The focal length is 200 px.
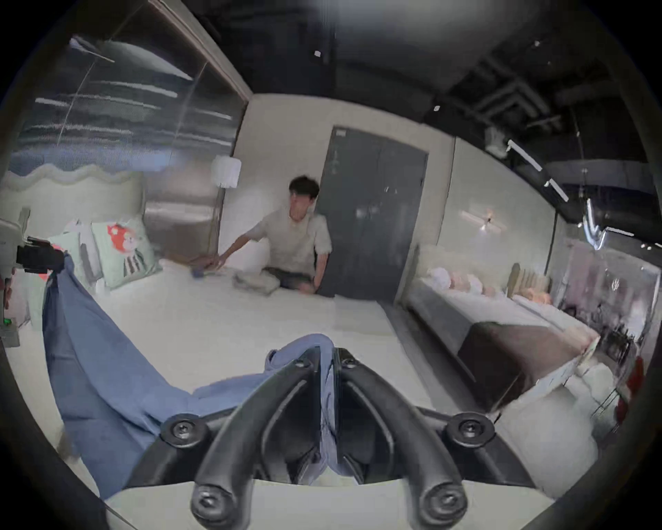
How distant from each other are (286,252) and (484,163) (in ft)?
11.443

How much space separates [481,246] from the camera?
2.666 metres

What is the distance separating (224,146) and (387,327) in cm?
281.6

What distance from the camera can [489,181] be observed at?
2.411m

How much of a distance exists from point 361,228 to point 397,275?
2.907 ft

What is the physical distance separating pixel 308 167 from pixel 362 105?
1266 millimetres

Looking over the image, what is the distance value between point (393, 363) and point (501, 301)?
8.587 feet

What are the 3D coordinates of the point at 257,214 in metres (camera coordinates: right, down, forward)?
(-1.006, -0.714, 2.515)

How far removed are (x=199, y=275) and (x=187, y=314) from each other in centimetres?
46.3

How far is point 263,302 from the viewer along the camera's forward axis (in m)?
0.944

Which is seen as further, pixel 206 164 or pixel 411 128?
pixel 411 128

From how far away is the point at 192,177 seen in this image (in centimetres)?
169.2

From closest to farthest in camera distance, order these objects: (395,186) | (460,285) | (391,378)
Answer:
(391,378), (460,285), (395,186)

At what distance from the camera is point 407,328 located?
2127 mm

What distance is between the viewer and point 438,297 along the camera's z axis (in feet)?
6.350

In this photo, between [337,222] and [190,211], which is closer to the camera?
[190,211]

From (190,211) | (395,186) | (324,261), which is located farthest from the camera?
(395,186)

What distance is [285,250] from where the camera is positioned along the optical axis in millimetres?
1374

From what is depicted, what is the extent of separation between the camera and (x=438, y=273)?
2327 mm

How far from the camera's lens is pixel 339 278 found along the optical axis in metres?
2.794

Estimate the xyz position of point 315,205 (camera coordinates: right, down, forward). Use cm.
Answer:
(-20.6, -80.7, 254.2)

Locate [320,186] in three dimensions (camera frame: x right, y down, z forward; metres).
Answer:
(-0.137, -1.065, 2.486)

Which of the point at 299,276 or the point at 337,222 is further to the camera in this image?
the point at 337,222
